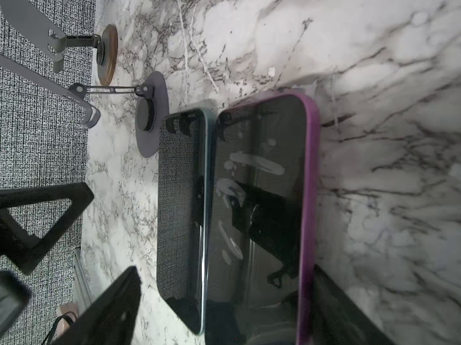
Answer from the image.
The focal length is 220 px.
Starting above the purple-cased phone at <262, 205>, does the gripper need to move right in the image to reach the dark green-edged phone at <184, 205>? No.
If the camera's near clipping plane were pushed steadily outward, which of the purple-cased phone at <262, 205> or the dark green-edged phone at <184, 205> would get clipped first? The purple-cased phone.
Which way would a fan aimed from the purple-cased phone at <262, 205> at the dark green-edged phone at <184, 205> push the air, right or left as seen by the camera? Left.
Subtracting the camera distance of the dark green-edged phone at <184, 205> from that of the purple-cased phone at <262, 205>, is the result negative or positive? Negative.
